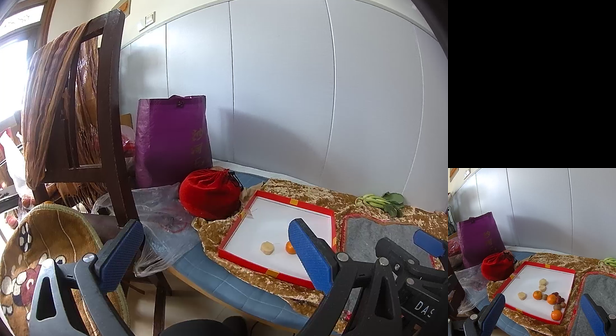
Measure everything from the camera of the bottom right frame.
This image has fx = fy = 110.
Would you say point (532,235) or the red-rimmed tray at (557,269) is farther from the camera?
point (532,235)

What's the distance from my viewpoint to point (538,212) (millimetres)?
598 mm

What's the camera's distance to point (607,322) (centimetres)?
5.5 cm

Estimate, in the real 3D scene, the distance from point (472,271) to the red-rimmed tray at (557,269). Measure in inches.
17.7 in

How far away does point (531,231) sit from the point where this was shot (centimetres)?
69.1 cm

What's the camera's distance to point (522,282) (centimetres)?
45.4 cm

